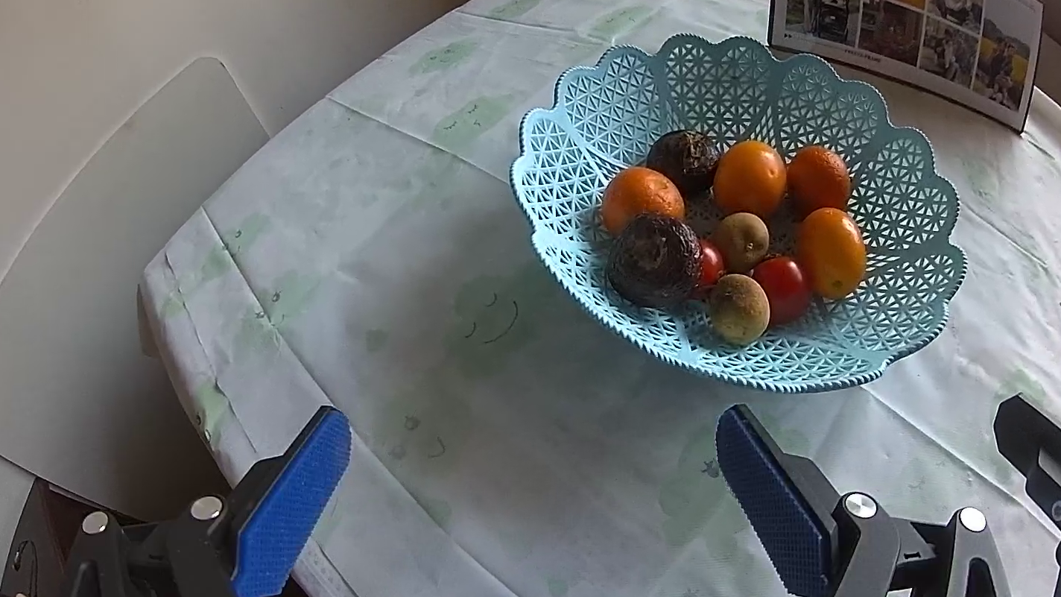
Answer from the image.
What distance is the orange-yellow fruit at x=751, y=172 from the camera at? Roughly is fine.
20cm
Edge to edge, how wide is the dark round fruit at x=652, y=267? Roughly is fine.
4cm
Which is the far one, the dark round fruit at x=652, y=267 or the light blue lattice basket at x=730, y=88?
the light blue lattice basket
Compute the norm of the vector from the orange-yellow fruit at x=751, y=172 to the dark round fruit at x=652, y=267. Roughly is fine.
8cm
